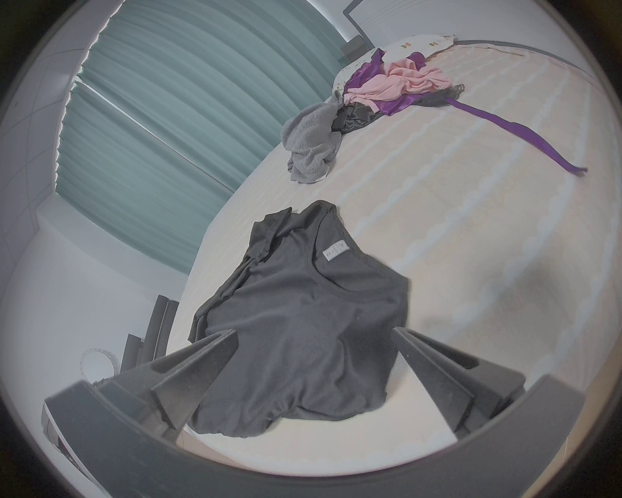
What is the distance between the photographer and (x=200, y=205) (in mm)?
1587

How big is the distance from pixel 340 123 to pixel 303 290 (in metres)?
0.43

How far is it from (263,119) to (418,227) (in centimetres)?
156.1

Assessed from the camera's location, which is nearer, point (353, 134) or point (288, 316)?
point (288, 316)

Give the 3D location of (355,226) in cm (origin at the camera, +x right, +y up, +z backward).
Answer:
(6.1, 3.1, -22.2)

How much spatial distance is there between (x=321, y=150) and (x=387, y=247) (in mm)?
271

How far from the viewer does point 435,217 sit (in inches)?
5.90

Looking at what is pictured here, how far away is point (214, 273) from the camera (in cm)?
55.5

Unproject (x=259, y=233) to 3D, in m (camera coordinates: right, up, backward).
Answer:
(-0.104, 0.031, -0.334)

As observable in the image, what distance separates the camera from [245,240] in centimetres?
48.4

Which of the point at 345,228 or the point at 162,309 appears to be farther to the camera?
the point at 162,309

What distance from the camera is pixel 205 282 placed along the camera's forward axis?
589mm

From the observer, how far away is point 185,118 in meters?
0.98

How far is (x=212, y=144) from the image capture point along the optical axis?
1212 millimetres

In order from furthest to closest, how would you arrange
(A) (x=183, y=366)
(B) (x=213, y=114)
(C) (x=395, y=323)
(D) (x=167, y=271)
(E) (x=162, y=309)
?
(D) (x=167, y=271) > (E) (x=162, y=309) > (B) (x=213, y=114) > (C) (x=395, y=323) > (A) (x=183, y=366)

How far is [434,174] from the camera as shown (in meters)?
0.17

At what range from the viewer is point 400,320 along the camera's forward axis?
127 millimetres

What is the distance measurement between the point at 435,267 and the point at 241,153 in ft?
5.49

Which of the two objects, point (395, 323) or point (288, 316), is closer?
point (395, 323)

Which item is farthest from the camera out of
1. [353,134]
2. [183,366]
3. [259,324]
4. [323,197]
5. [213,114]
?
[213,114]

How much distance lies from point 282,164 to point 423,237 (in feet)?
2.10

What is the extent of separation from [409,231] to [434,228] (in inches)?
1.05

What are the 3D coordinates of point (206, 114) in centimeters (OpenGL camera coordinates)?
(-87.2, 112.4, -102.1)
